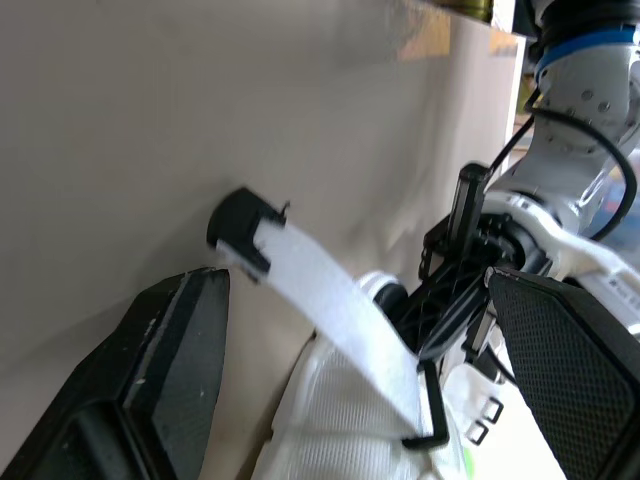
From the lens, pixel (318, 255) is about 111 millimetres away.
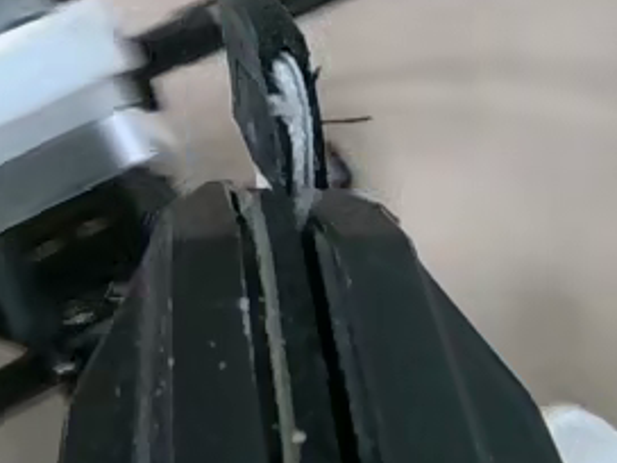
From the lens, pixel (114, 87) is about 150 millimetres away.
